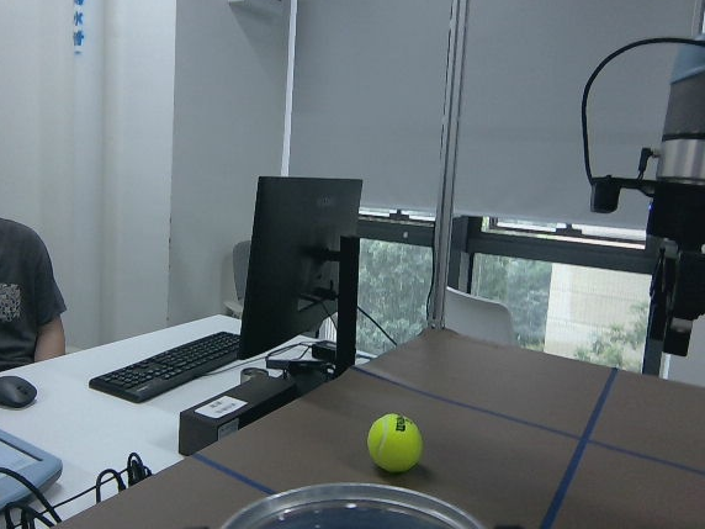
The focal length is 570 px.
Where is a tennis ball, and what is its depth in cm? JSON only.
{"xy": [393, 435], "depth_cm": 69.3}
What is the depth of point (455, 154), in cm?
132.1
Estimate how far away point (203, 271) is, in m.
2.473
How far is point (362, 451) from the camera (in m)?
0.750
